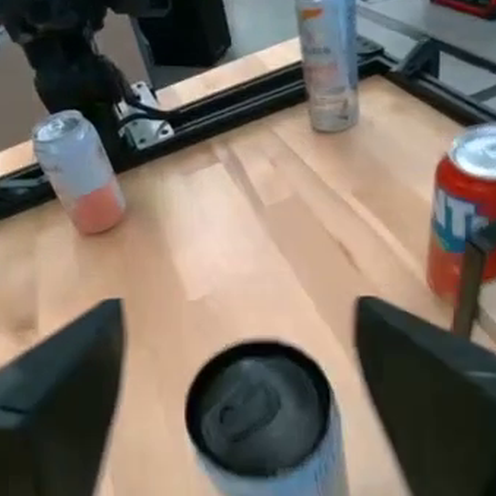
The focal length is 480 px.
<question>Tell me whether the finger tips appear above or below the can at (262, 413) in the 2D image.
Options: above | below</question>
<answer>above</answer>
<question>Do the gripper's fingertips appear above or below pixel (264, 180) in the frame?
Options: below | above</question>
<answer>below</answer>
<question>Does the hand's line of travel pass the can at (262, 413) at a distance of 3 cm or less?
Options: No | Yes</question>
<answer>No</answer>
